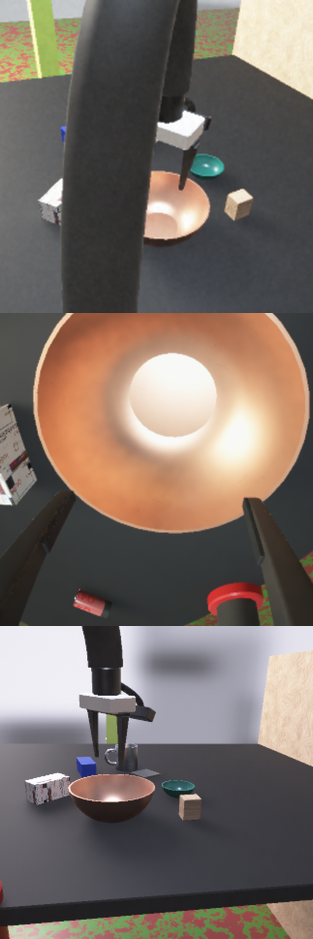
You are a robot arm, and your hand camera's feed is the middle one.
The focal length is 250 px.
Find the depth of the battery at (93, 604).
Somewhere near 37 centimetres.
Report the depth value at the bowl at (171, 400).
Roughly 20 centimetres from the viewpoint.
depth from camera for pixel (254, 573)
32 centimetres from the camera.
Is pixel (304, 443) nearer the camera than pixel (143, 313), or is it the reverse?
That's pixel (143, 313).
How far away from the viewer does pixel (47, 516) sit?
It's 9 centimetres away.
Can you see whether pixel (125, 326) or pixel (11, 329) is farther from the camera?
Farther: pixel (11, 329)
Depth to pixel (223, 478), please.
That's 20 centimetres.
